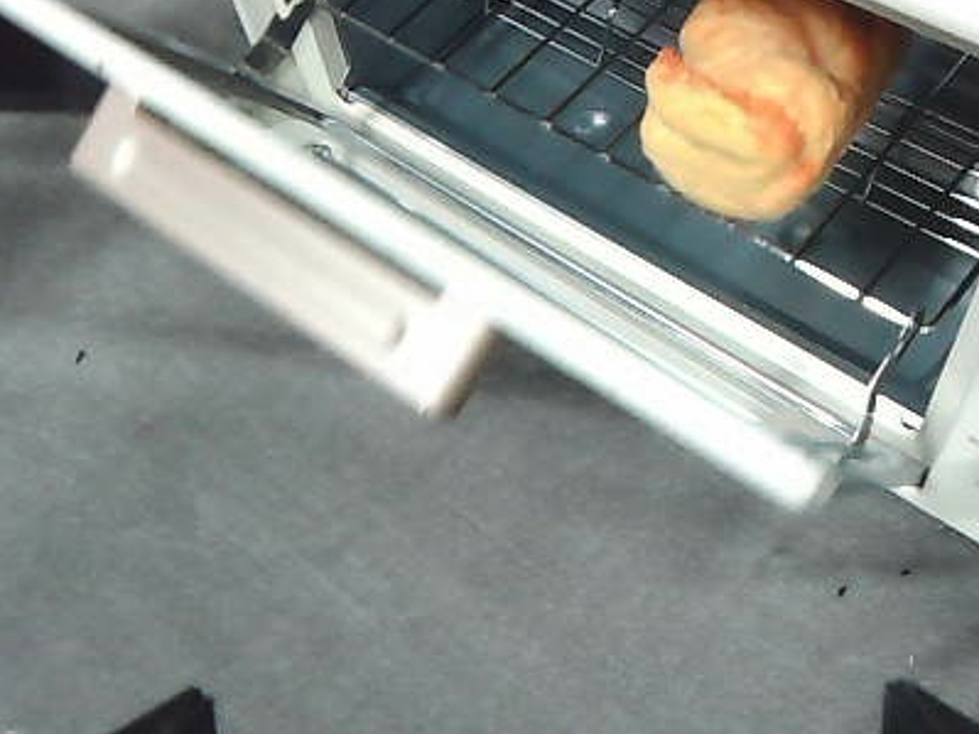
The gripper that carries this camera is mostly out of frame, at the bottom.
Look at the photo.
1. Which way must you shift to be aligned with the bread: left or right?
Right.
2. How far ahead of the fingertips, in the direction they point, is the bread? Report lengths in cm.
19.4 cm.
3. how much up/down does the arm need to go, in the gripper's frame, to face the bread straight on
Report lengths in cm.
6.1 cm up.
